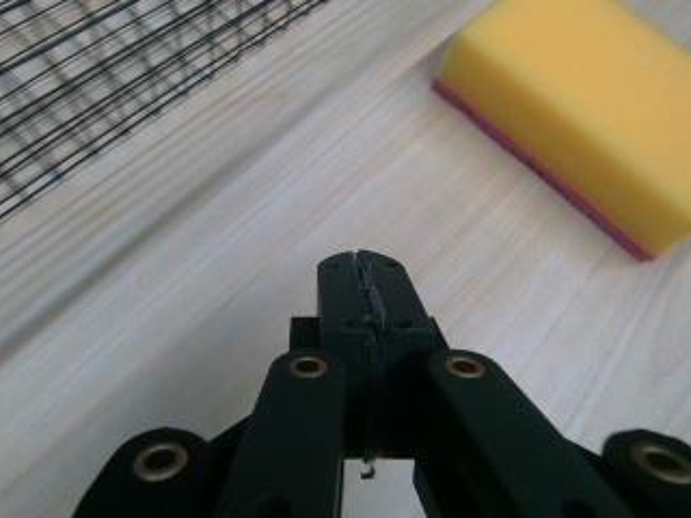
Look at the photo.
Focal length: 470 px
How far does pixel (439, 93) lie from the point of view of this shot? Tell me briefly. Approximately 7.8 inches.
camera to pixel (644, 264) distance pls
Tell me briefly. About 7.3 inches from the camera.
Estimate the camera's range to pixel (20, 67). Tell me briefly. Looks like 6.5 inches.
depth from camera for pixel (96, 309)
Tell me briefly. Estimated at 5.5 inches.
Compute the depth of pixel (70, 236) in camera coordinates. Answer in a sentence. Its depth is about 5.8 inches.
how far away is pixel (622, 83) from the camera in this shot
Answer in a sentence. That's 7.0 inches.
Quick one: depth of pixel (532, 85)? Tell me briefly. Depth: 6.7 inches.
